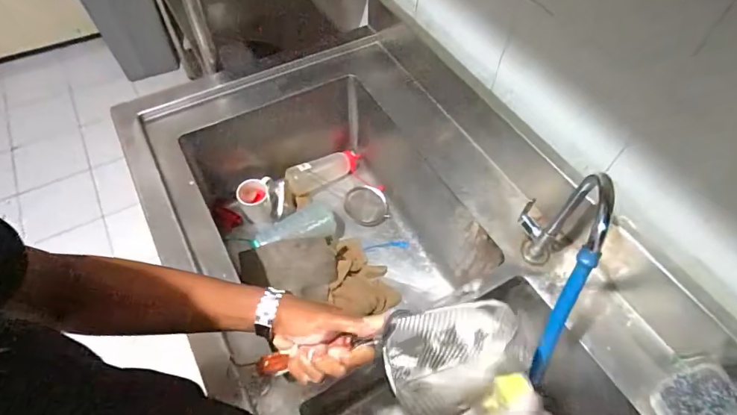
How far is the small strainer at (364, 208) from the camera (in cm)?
113.8
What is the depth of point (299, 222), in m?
1.00
